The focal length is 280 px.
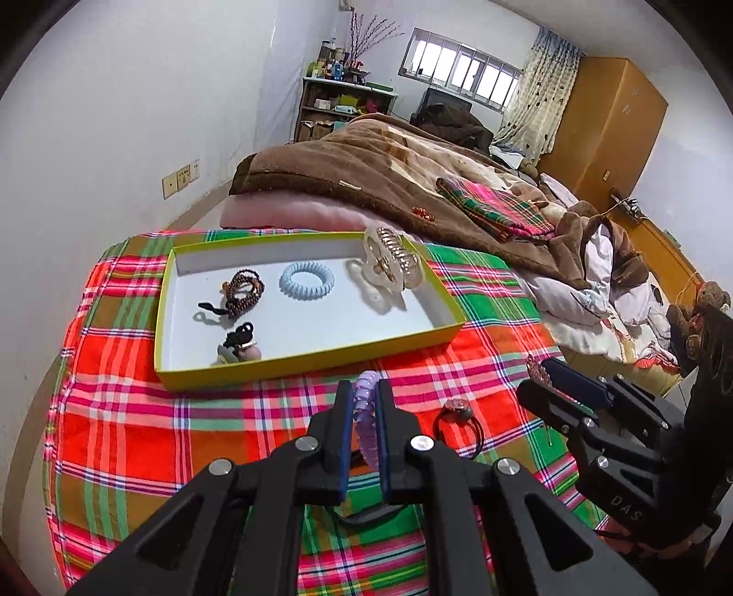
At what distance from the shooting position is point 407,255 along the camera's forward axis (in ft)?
0.954

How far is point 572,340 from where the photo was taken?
1.878 feet

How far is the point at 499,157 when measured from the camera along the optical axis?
6.367 feet

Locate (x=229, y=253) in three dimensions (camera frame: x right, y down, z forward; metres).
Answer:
(-0.141, -0.066, 0.274)

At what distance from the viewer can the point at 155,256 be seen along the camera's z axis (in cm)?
26.1

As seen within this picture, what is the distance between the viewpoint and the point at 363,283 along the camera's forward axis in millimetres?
312

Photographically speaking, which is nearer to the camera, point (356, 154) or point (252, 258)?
point (252, 258)

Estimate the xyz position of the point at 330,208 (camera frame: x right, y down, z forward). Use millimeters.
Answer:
(-53, -179, 448)

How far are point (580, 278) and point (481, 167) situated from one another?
3.430 feet

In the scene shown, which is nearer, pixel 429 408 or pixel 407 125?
pixel 429 408

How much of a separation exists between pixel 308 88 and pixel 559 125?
221.0cm

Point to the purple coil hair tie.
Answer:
(366, 421)

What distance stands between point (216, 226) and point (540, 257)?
128.3 cm

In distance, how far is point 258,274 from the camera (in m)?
0.272

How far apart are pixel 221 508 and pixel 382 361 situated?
208 millimetres

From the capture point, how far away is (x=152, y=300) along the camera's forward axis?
226 millimetres

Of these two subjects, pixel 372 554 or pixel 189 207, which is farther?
pixel 189 207

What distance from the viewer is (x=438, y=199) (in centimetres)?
64.3
